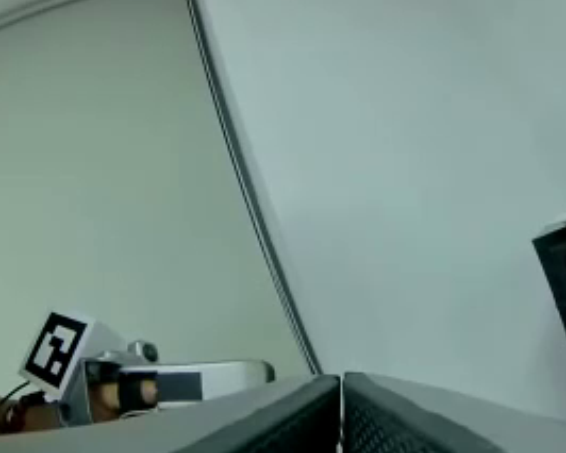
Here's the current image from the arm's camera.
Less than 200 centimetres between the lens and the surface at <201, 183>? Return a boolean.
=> True
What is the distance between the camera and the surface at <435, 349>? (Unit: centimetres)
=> 73 centimetres
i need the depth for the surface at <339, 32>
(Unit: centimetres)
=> 95 centimetres
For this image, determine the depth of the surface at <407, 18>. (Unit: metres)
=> 1.03 metres
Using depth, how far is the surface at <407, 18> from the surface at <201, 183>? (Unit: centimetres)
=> 97 centimetres
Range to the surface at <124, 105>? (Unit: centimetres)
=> 104 centimetres
